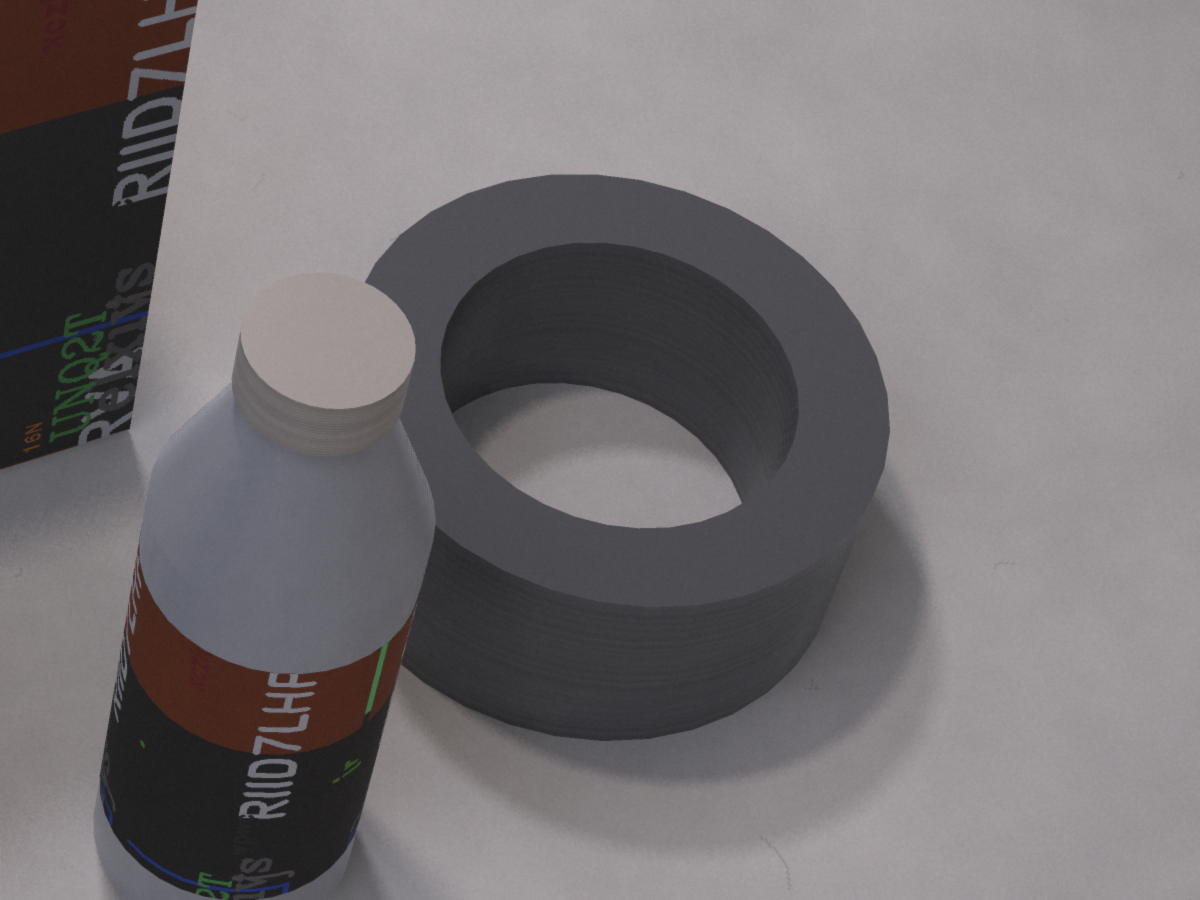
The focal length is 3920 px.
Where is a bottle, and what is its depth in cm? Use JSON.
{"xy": [269, 609], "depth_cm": 68.5}
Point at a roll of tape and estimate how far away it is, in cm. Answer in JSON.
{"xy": [674, 347], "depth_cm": 85.8}
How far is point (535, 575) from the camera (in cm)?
77.9
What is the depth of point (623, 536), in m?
0.789
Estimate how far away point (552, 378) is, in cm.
87.2
